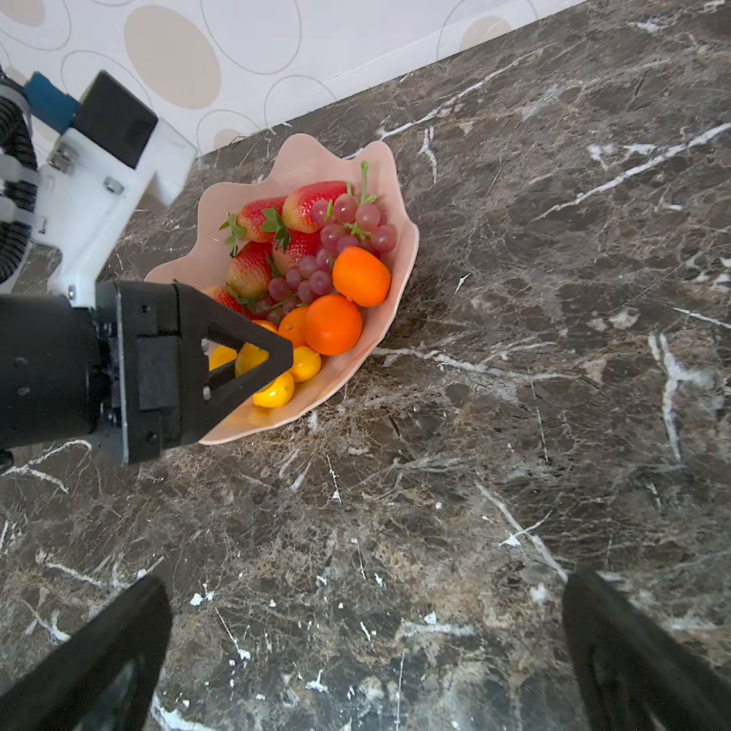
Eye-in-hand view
Of the pale pink fruit bowl near x=305, y=163 and the yellow fruit near x=305, y=367, the one closer to the gripper's fingertips is the yellow fruit.
